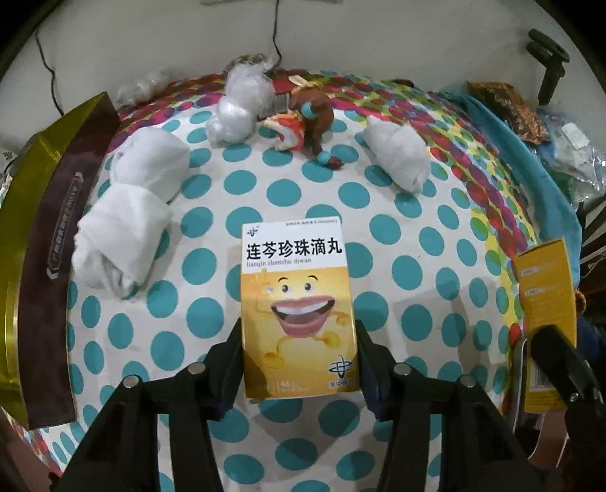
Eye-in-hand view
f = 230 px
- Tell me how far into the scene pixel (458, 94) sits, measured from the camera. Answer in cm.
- Approximately 24 centimetres.
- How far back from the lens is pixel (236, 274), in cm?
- Approximately 14 centimetres.
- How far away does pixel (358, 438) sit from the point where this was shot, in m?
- It's about 0.11 metres away.
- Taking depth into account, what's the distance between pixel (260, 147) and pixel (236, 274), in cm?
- Around 11 centimetres.
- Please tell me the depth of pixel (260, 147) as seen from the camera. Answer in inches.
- The camera is 7 inches from pixel (260, 147).
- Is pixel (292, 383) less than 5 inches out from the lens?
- yes
